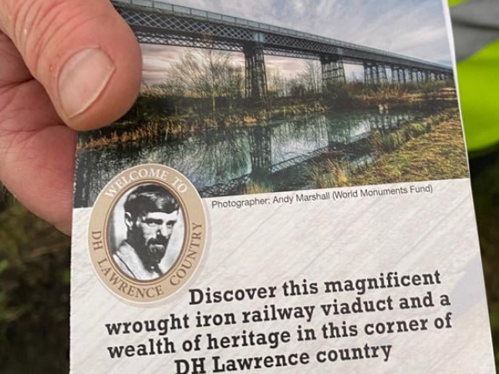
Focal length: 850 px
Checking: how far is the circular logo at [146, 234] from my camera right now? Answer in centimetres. 20.8 centimetres
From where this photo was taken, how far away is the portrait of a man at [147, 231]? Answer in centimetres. 20.8 centimetres
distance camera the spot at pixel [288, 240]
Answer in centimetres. 20.8 centimetres
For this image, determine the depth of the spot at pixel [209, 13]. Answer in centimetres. 22.0 centimetres
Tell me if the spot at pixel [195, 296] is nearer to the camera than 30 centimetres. Yes
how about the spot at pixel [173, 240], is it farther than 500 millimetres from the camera No
